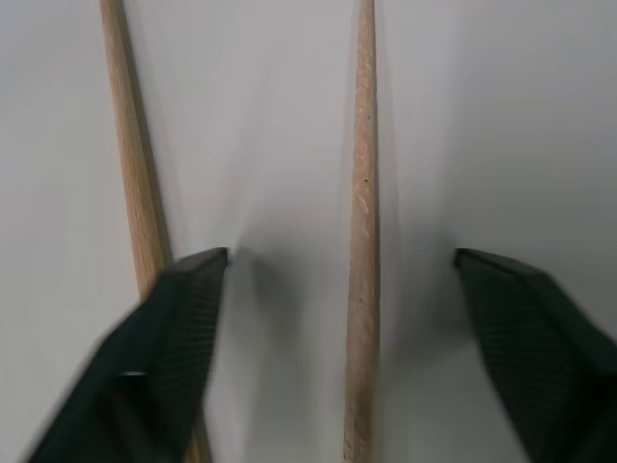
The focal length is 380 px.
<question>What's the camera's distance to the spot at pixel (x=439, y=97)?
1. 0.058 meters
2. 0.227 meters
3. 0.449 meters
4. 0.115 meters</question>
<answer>4</answer>
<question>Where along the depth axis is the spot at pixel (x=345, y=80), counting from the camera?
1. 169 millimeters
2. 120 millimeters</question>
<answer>2</answer>
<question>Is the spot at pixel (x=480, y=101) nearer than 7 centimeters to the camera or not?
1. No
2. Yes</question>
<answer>1</answer>
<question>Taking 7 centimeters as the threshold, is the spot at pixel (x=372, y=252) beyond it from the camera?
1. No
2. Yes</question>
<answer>2</answer>
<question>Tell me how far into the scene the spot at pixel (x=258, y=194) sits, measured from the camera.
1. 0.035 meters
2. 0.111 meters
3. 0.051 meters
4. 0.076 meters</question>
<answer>2</answer>
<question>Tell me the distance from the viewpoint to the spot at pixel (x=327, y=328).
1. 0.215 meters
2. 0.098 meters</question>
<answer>2</answer>
